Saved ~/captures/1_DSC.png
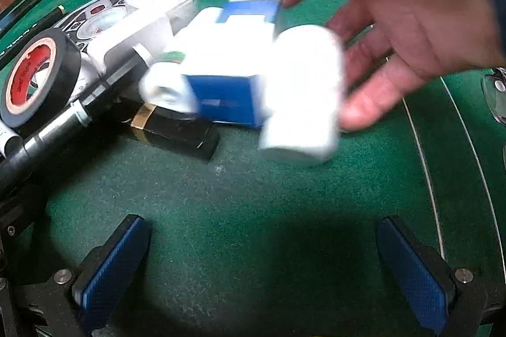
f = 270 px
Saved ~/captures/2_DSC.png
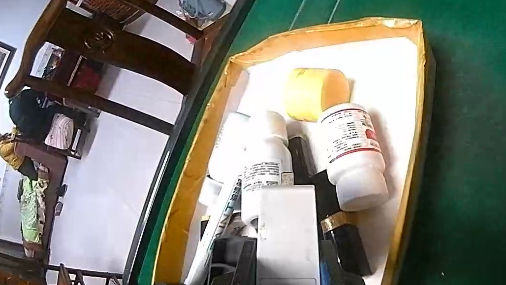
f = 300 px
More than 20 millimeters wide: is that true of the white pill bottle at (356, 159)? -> Yes
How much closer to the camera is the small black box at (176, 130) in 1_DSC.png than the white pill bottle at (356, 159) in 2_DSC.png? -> 39 millimeters
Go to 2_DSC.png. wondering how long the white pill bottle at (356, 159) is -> 65 millimeters
